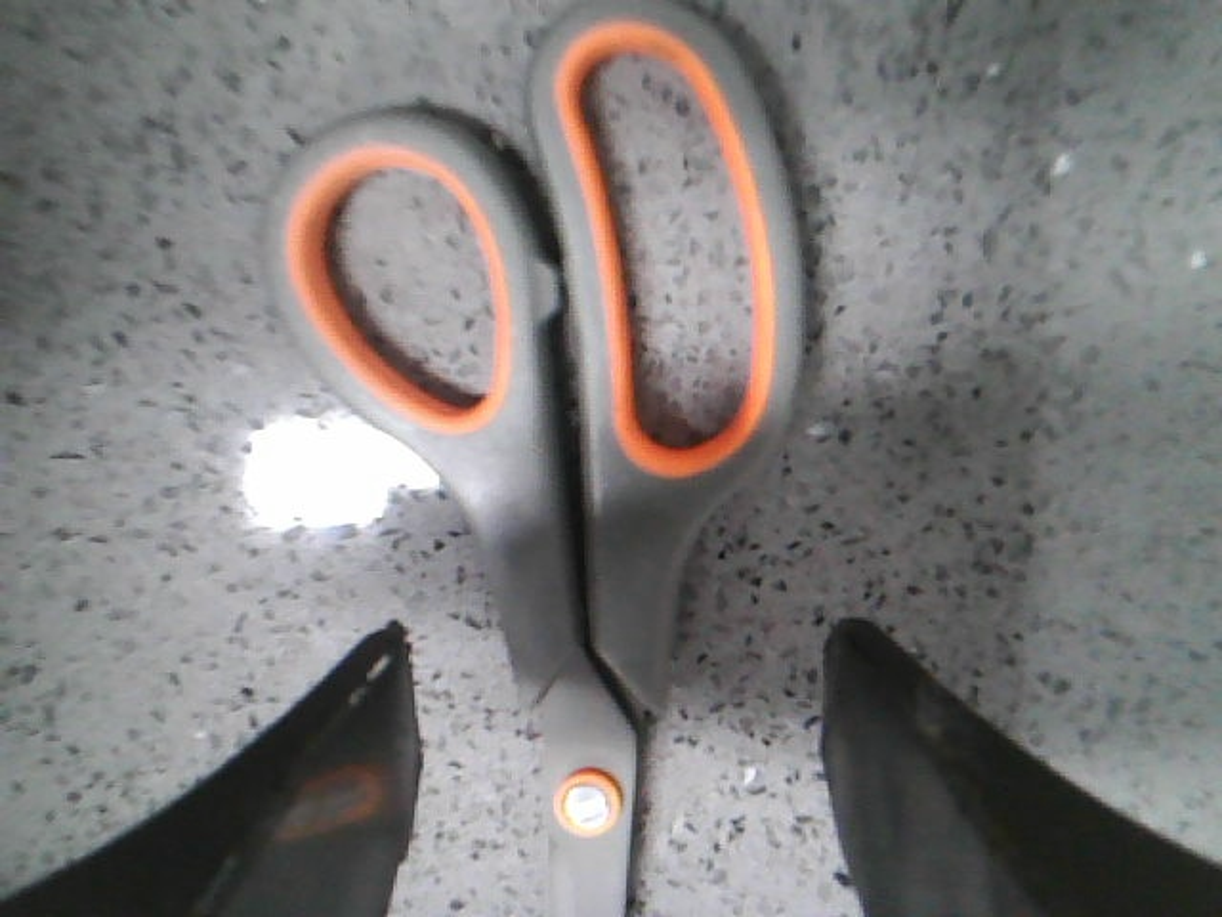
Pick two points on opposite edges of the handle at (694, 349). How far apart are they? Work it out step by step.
Actual size ≈ 3.3 cm
Edges: (579, 362), (801, 337)
Apparent size = √((801 - 579)² + (362 - 337)²) = 223 px
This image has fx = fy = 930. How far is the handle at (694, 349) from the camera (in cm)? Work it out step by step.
Depth = focal length · actual size / apparent size = 930 · 3.3 / 223 = 13.8 cm
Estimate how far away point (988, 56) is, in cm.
13.9
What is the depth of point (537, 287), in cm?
13.7
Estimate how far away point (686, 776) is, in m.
0.16
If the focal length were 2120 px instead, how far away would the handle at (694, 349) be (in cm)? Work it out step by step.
Depth = focal length · actual size / apparent size = 2120 · 3.3 / 223 = 31.4 cm
